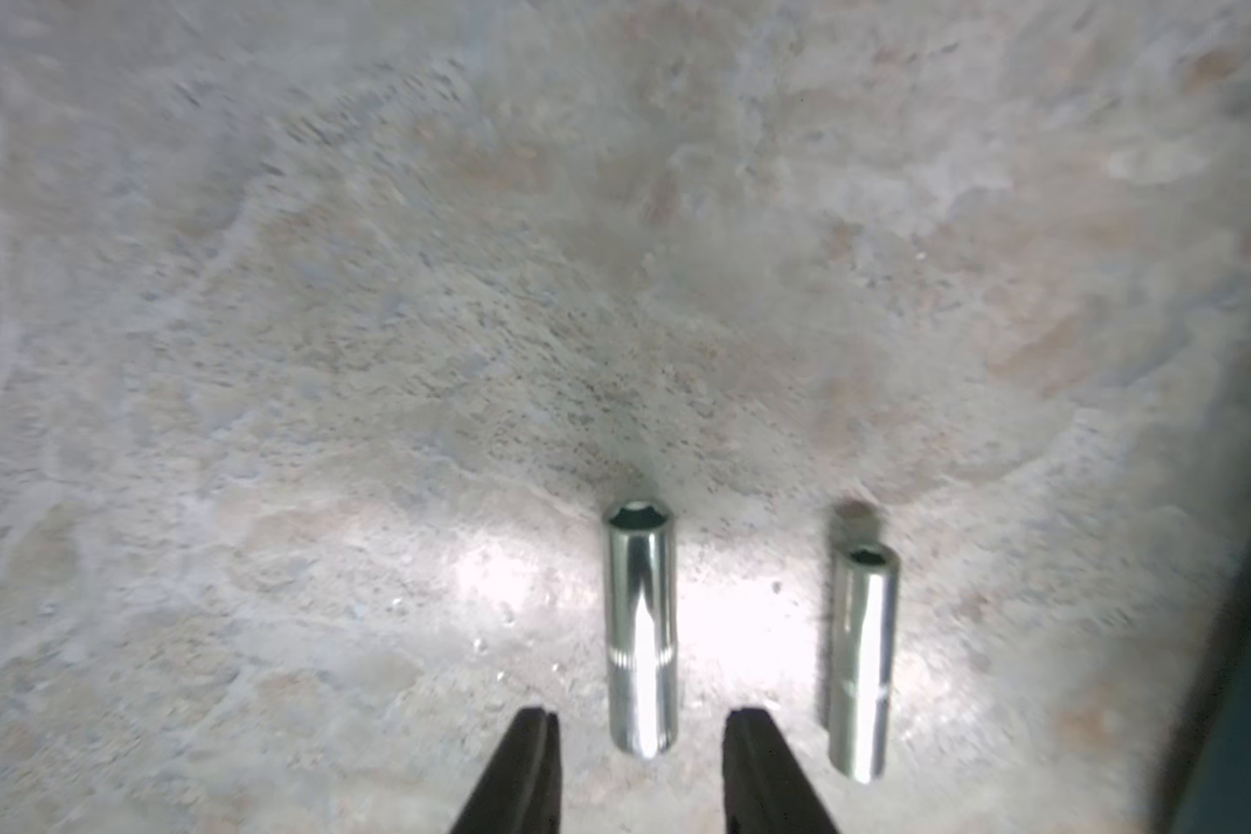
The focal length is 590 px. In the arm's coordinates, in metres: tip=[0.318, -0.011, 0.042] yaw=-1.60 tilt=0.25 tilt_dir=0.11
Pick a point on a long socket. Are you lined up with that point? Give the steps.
Long socket: at (641, 627)
Where the gripper would land: (647, 631)
Gap right in the picture ≈ -0.001 m
Gap up in the picture ≈ 0.001 m
Picture right, in the arm's axes = (cos(yaw), sin(yaw)) = (cos(-1.60), sin(-1.60)) = (-0.029, -1.000)
Picture up, in the arm's axes = (-sin(yaw), cos(yaw)) = (1.000, -0.029)
Move = gap right × picture right + gap up × picture up = -0.001 × (-0.029, -1.000) + 0.001 × (1.000, -0.029) = (0.001, 0.001) m
Target = tip + move = (0.318, -0.011) + (0.001, 0.001) = (0.319, -0.010) m
Length of the move = √(0.001² + 0.001²) = 0.001 m
Lined up (within 0.02 m)? 0.001 < 0.02, so yes
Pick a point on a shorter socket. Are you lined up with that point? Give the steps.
Shorter socket: at (863, 662)
Where the gripper would land: (647, 631)
Gap right in the picture ≈ 0.042 m
Gap up in the picture ≈ -0.002 m
Picture right, in the arm's axes = (cos(yaw), sin(yaw)) = (cos(-1.60), sin(-1.60)) = (-0.029, -1.000)
Picture up, in the arm's axes = (-sin(yaw), cos(yaw)) = (1.000, -0.029)
Move = gap right × picture right + gap up × picture up = 0.042 × (-0.029, -1.000) + (-0.002) × (1.000, -0.029) = (-0.003, -0.042) m
Target = tip + move = (0.318, -0.011) + (-0.003, -0.042) = (0.315, -0.053) m
Length of the move = √((-0.003)² + (-0.042)²) = 0.042 m
Lined up (within 0.02 m)? 0.042 ≥ 0.02, so no
